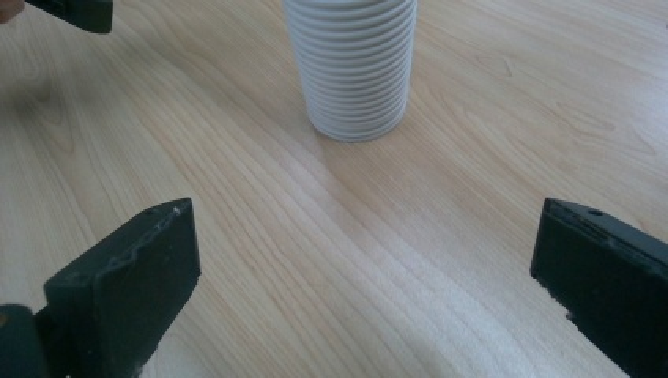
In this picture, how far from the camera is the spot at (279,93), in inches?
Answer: 10.5 inches
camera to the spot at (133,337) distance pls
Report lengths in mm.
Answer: 63 millimetres
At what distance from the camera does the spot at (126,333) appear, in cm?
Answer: 6.2 centimetres
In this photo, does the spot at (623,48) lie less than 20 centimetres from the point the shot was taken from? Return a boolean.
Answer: False
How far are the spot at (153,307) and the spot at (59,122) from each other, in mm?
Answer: 293 millimetres
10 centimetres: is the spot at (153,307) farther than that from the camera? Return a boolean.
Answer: False
